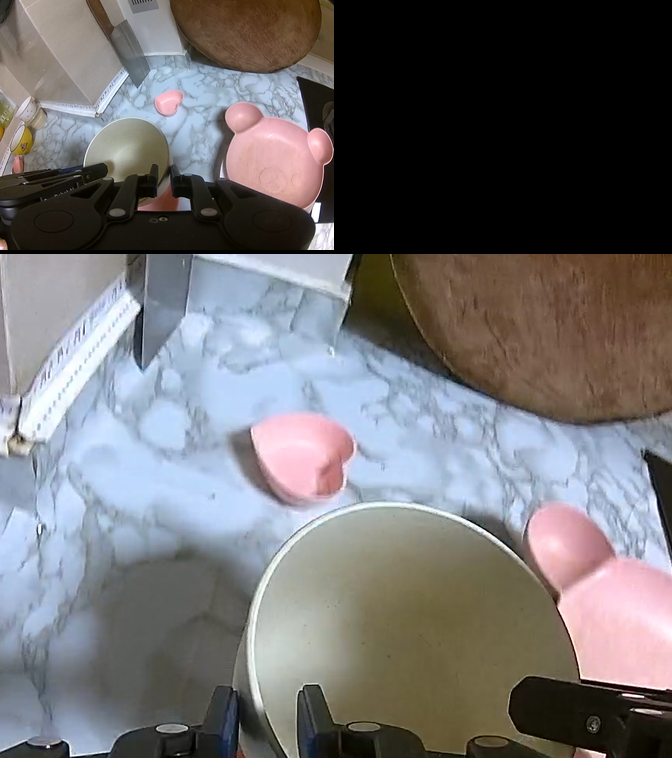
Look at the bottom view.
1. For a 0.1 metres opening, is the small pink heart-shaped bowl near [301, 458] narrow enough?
yes
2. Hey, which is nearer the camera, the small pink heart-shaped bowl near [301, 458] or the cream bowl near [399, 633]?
The cream bowl is in front.
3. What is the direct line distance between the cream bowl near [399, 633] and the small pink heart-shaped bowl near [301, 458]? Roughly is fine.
Estimated: 8 inches.
